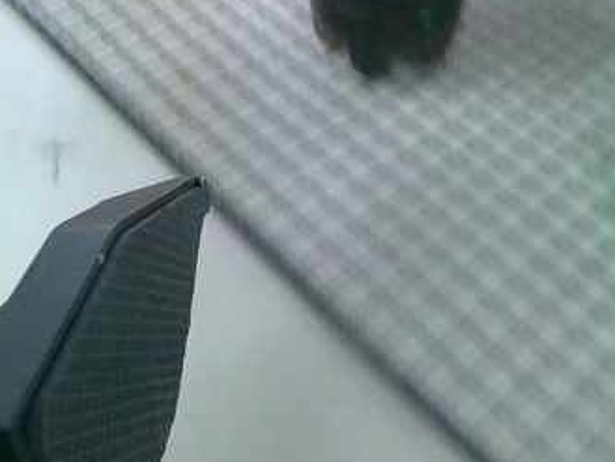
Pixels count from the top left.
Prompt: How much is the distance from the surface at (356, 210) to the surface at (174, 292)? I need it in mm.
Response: 170 mm

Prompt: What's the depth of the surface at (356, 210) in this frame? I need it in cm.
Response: 25.8 cm

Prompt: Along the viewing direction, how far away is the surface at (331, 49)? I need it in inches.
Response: 12.1 in

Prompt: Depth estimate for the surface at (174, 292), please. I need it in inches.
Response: 3.6 in

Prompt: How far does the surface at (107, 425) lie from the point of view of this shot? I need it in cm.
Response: 7.2 cm

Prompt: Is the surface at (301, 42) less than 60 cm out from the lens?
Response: yes

